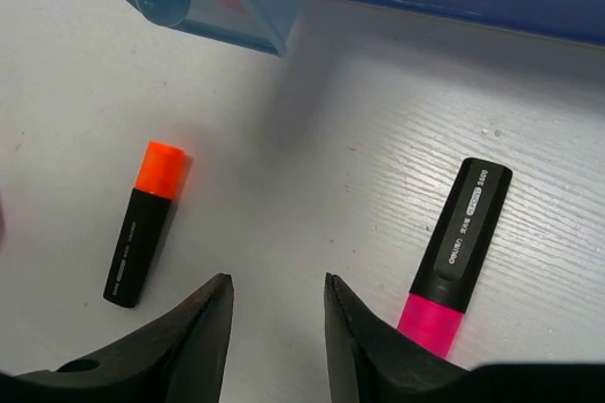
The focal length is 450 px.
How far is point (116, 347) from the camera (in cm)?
8.7
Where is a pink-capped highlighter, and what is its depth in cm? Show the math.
Location: (446, 280)
Edge pixels: (429, 245), (481, 265)
Apparent size = √((481 − 429)² + (265 − 245)²) = 56 px
Physical size ≈ 2.6 cm
Distance from the camera = focal length × physical size ÷ apparent size = 450 × 2.6 ÷ 56 = 20.9 cm
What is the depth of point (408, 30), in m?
0.249
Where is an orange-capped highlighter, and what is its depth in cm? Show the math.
Location: (160, 181)
Edge pixels: (117, 304), (171, 146)
Apparent size = √((171 − 117)² + (304 − 146)²) = 167 px
Physical size ≈ 10.4 cm
Distance from the camera = focal length × physical size ÷ apparent size = 450 × 10.4 ÷ 167 = 28.0 cm
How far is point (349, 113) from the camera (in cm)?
25.4
